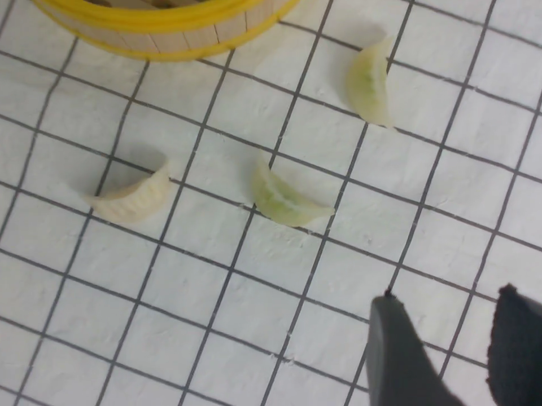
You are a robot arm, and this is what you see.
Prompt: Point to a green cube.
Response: no green cube in view

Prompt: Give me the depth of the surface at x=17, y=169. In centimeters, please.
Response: 32.1 cm

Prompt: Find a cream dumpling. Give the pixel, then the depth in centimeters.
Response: x=131, y=199, 29.8 cm

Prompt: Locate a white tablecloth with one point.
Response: x=16, y=254

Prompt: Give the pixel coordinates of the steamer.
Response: x=168, y=38

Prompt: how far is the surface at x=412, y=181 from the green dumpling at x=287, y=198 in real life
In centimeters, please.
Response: 8.4 cm

